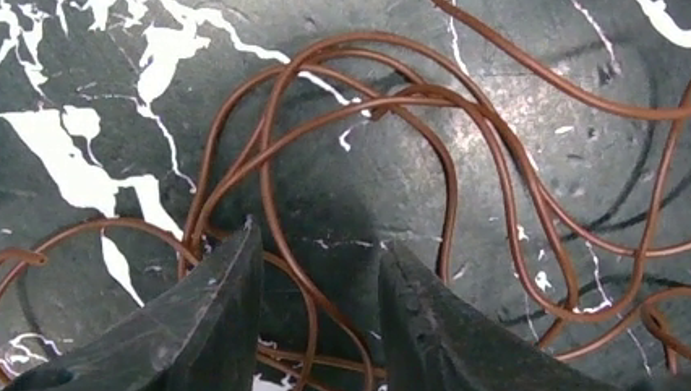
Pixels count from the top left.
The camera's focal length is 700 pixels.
Query: In this picture, how far from the camera is the spot at (145, 258)?
A. 98 millimeters
B. 160 millimeters
Result: B
Query: Work out how far the spot at (534, 367) is from the camera's viewpoint.
A. 36 millimeters
B. 174 millimeters
C. 80 millimeters
D. 17 millimeters
Result: C
Query: How far away from the viewer does the spot at (41, 111) sit?
A. 89 millimeters
B. 53 millimeters
C. 150 millimeters
D. 254 millimeters
Result: C
Query: Check whether the distance from the camera to the spot at (648, 265) is below 320 millimeters.
A. Yes
B. No
Result: A
Query: Depth reading at the spot at (148, 146)?
A. 85 millimeters
B. 154 millimeters
Result: B
Query: Find the real distance, not the image one, between the spot at (145, 258) and the spot at (111, 180).
A. 9 millimeters
B. 20 millimeters
C. 4 millimeters
Result: B
Query: does the spot at (440, 262) sit further than 100 millimeters away from the lens
A. No
B. Yes
Result: B
Query: The spot at (534, 367) from the spot at (440, 262), distance?
A. 85 millimeters
B. 170 millimeters
Result: A
